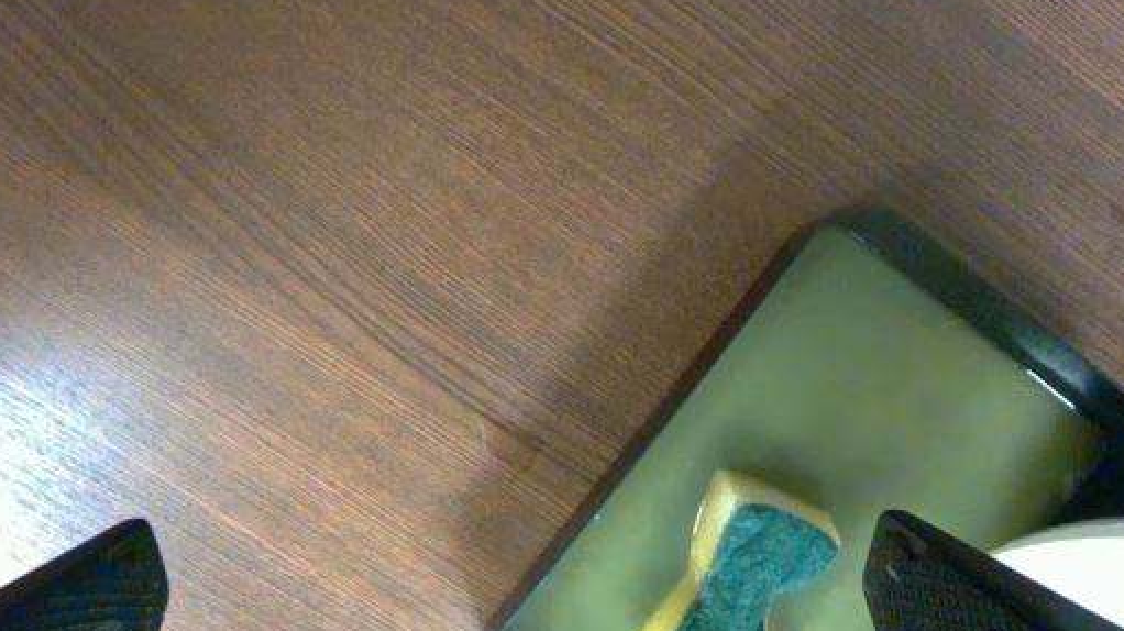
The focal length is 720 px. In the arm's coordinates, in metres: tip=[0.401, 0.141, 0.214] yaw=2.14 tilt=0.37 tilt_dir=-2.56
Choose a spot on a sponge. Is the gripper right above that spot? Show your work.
Sponge: pixel (766, 541)
Going straight down, the gripper lands at: (521, 334)
Error right in the picture ≈ 0.102 m
Error up in the picture ≈ -0.081 m
Picture right, in the arm's axes = (cos(yaw), sin(yaw)) = (cos(2.14), sin(2.14)) = (-0.539, 0.842)
Picture up, in the arm's axes = (-sin(yaw), cos(yaw)) = (-0.842, -0.539)
Move = error right × picture right + error up × picture up = 0.102 × (-0.539, 0.842) + (-0.081) × (-0.842, -0.539) = (0.013, 0.130) m
Goal = tip + move = (0.401, 0.141) + (0.013, 0.130) = (0.414, 0.271) m
Distance to move = √(0.013² + 0.130²) = 0.131 m
Lined up (within 0.02 m)? 0.131 ≥ 0.02, so no
